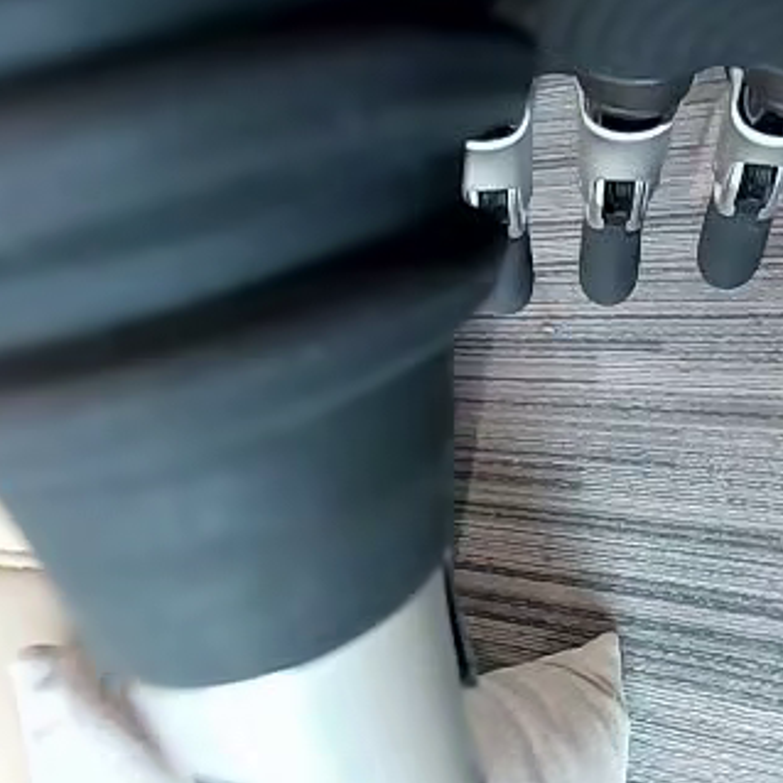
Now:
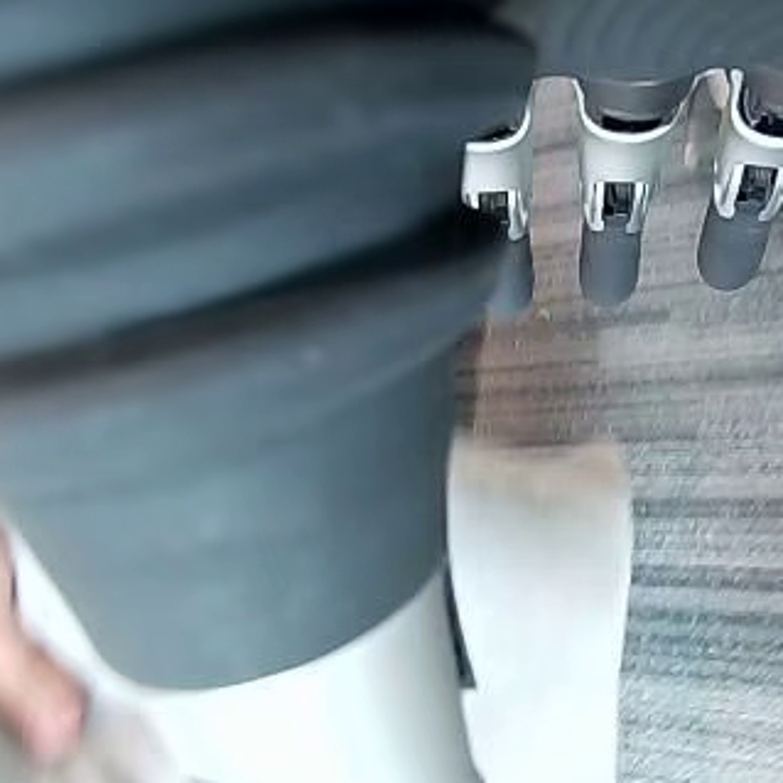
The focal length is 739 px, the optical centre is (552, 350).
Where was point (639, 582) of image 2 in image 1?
[614, 590]
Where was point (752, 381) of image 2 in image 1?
[728, 419]
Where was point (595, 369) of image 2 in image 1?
[590, 389]
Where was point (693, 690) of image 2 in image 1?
[651, 688]
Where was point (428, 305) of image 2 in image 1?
on the gripper
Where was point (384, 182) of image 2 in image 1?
on the gripper
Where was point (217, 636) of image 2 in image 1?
on the gripper
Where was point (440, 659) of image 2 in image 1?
on the gripper
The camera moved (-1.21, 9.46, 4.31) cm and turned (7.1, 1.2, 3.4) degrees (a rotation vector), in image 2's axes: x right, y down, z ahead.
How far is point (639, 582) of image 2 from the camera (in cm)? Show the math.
In image 1: (614, 590)
Lens distortion: small
With the camera's turn undone = (614, 590) rotated by (-7.1, -1.2, -3.4) degrees = (619, 692)
Disparity in y = 692 - 582 = 110 px
Pixels from centre = 692 - 350 = 342 px
Depth = (focal length * move down - pixels from centre * move ahead) / disparity = (739 * 9.46 - 342 * 4.31) / 110 = (6990.94 - 1474.02) / 110 = 5516.92 / 110 = 50.2 cm
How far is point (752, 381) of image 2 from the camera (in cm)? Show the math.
In image 1: (728, 419)
Lens distortion: small
With the camera's turn undone = (728, 419) rotated by (-7.1, -1.2, -3.4) degrees = (721, 502)
Disparity in y = 502 - 381 = 121 px
Pixels from centre = 502 - 350 = 152 px
Depth = (focal length * move down - pixels from centre * move ahead) / disparity = (739 * 9.46 - 152 * 4.31) / 121 = (6990.94 - 655.12) / 121 = 6335.82 / 121 = 52.4 cm
